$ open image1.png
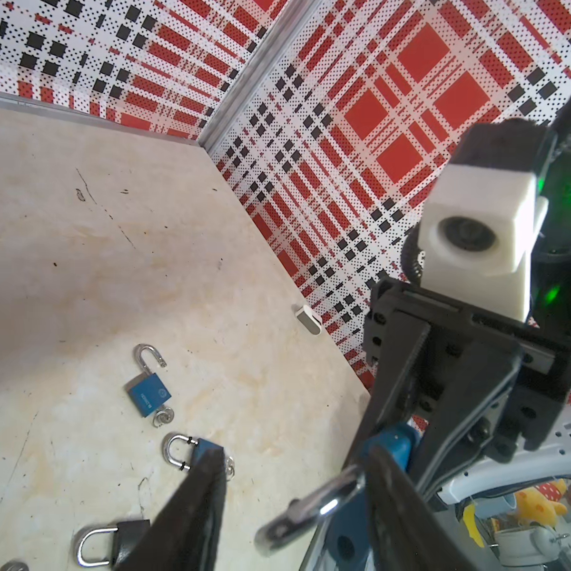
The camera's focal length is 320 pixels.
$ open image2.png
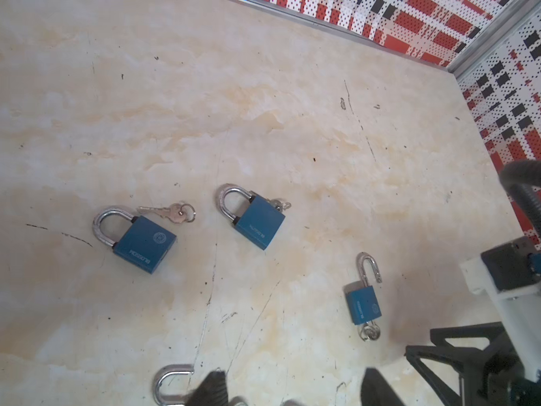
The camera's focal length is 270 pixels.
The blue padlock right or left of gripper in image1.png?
Left.
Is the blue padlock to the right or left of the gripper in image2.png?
Right.
